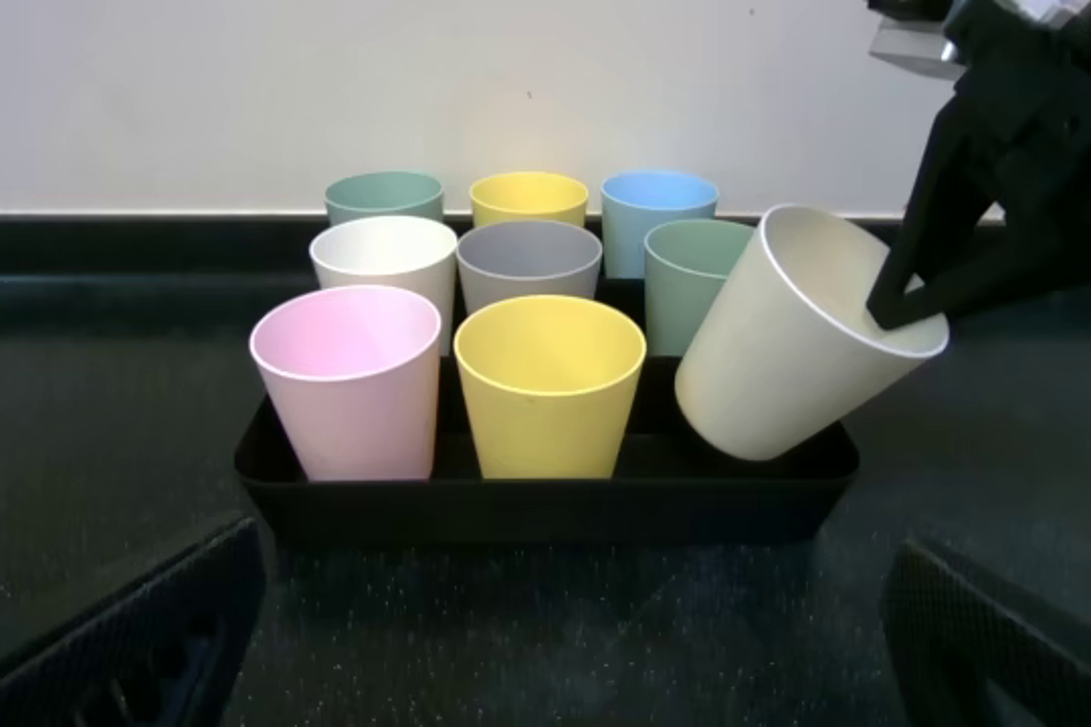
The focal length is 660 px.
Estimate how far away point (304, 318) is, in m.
0.274
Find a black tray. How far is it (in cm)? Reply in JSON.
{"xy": [554, 501], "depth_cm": 26.7}
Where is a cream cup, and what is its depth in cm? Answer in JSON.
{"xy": [797, 334], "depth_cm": 21.7}
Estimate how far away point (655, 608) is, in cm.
26.3
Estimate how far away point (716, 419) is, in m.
0.261
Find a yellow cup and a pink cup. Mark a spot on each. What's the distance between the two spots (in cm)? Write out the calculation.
Yellow cup: pixel (550, 394), depth ~ 23.5 cm
Pink cup: pixel (348, 384), depth ~ 23.7 cm
Difference across the image ~ 7.3 cm
Depth difference = 23.7 - 23.5 = 0.2 cm
Straight-line distance = sqrt(difference across the image**2 + depth difference**2) = sqrt(7.3**2 + 0.2**2) = 7.3 cm
